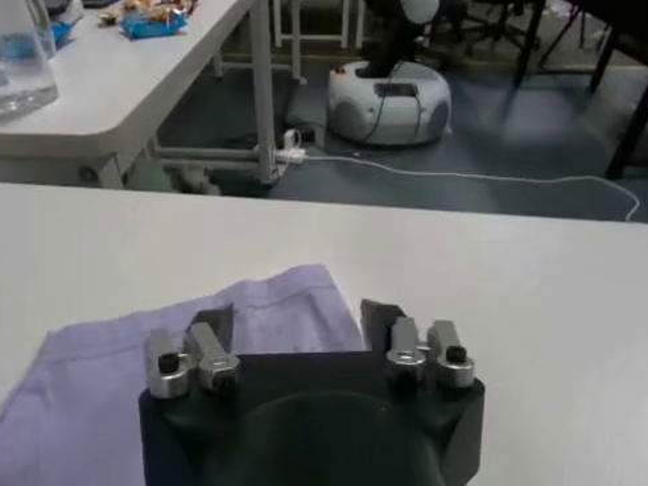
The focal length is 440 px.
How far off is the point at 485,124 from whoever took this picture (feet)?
7.4
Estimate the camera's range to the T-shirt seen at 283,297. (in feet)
0.8
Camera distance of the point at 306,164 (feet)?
6.2
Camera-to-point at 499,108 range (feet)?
7.9
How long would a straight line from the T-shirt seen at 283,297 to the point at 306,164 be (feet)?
5.6
